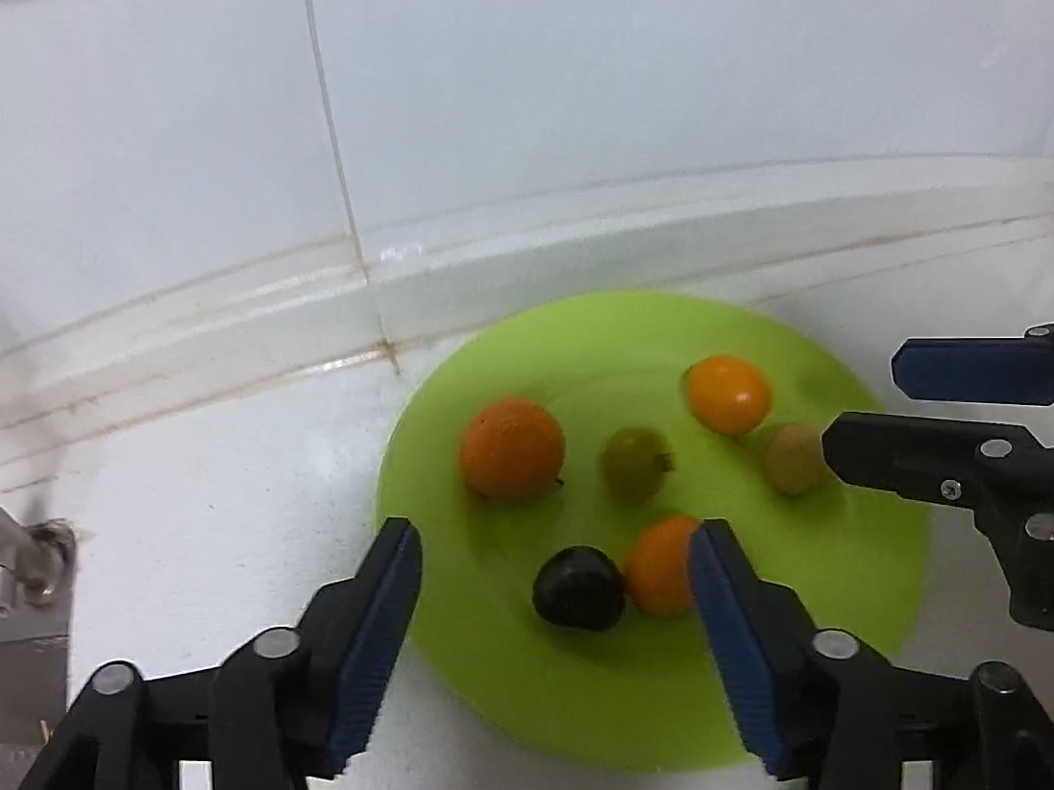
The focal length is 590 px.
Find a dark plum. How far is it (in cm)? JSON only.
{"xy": [579, 586], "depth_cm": 17.7}
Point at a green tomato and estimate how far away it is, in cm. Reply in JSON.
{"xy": [635, 465], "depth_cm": 21.2}
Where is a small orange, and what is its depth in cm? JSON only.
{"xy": [664, 565], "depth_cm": 17.9}
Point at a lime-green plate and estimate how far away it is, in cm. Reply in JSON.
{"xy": [862, 574], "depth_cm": 19.0}
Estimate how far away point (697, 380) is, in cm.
24.1
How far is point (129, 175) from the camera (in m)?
0.193
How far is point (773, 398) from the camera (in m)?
0.253
